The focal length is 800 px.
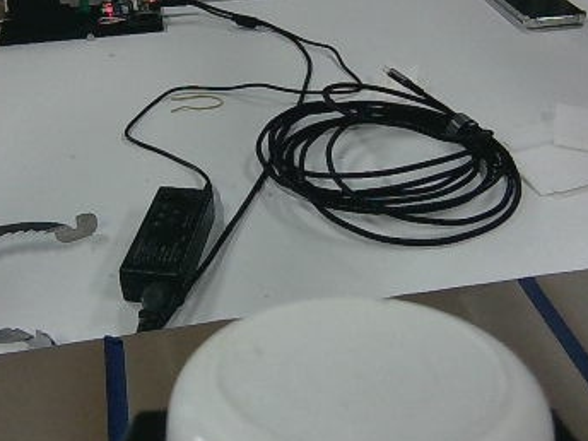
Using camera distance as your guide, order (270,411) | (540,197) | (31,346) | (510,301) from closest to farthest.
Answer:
(270,411)
(510,301)
(31,346)
(540,197)

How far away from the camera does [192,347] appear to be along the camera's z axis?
431 mm

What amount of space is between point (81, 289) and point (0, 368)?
6.48 inches

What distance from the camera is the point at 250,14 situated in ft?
3.293

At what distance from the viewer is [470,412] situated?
115 millimetres

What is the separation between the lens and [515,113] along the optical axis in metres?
0.784

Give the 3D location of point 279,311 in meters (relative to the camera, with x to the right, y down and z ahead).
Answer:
(-0.003, 0.016, 0.139)

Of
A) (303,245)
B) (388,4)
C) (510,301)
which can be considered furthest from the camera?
(388,4)

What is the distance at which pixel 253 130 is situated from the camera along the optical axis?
0.770 metres

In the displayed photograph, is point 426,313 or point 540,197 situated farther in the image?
point 540,197

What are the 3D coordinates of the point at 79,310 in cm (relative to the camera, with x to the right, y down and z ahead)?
(-15.2, 6.3, 56.6)

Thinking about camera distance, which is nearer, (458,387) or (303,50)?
(458,387)

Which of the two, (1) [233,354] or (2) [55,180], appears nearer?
(1) [233,354]

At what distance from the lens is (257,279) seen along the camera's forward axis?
592 mm

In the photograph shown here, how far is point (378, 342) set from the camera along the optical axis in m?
0.131

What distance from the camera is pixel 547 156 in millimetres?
720

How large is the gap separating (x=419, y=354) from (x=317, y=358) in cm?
1.6

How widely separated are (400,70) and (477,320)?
0.476m

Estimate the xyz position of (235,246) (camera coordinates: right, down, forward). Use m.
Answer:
(-0.046, 0.020, 0.623)

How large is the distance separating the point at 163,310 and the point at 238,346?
1.388 ft

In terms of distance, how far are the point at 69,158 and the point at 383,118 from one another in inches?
11.78

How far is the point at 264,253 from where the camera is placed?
616mm

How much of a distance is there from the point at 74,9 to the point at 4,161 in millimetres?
320
